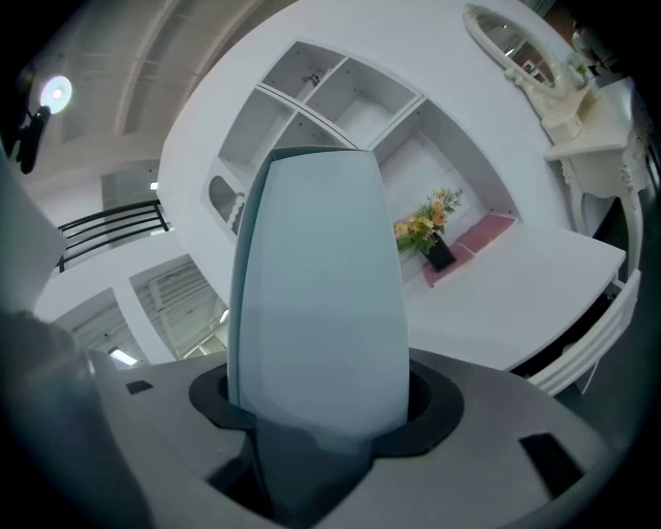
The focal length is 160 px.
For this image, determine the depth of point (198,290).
2507 millimetres from the camera.
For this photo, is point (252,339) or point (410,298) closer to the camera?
The nearer one is point (252,339).
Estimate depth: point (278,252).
77 millimetres, roughly.
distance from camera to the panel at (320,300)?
Its depth is about 70 millimetres.
